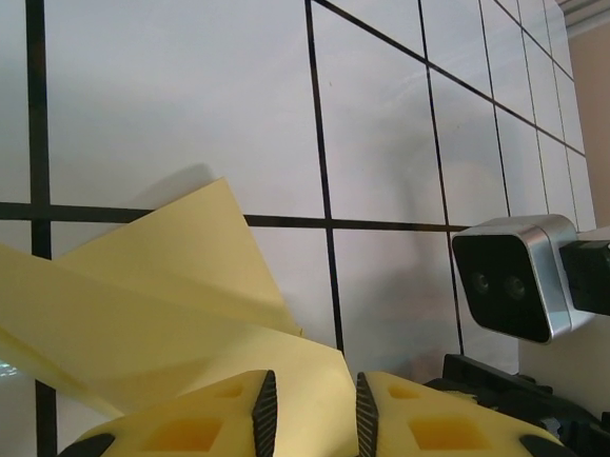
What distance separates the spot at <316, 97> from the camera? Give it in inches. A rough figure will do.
7

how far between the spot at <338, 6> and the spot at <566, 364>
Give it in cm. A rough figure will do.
18

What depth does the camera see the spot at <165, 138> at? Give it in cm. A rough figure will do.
12

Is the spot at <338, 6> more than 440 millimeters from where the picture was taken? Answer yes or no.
no

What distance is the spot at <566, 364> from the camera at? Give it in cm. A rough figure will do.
15

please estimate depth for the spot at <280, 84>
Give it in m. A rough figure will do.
0.16

